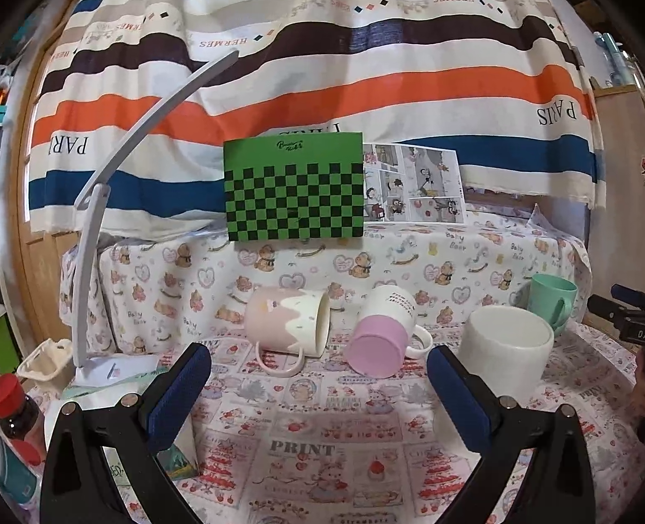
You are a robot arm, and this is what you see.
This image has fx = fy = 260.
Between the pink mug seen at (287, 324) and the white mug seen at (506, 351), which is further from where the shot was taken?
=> That would be the pink mug.
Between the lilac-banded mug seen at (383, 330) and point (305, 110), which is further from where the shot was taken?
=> That would be point (305, 110).
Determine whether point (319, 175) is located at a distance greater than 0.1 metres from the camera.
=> Yep
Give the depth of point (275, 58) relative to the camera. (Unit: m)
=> Estimated at 0.292 metres.
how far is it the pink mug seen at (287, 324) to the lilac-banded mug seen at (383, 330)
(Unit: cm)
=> Somewhere around 10.4 centimetres.
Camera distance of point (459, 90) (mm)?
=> Estimated at 357 millimetres.
